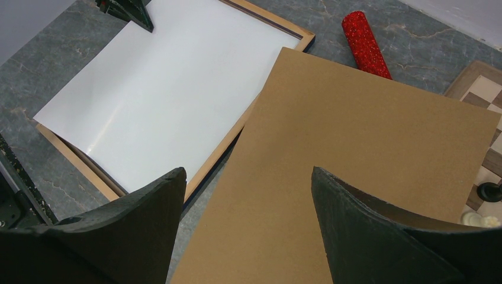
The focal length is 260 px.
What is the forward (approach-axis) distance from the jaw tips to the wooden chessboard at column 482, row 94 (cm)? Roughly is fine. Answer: Estimated 20 cm.
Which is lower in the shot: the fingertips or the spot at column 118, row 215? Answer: The spot at column 118, row 215 is lower in the shot.
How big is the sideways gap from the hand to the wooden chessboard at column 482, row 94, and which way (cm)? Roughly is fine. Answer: 34 cm right, more or less.
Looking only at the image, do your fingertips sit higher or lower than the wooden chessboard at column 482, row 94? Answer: In the image, the fingertips appear lower than the wooden chessboard at column 482, row 94.
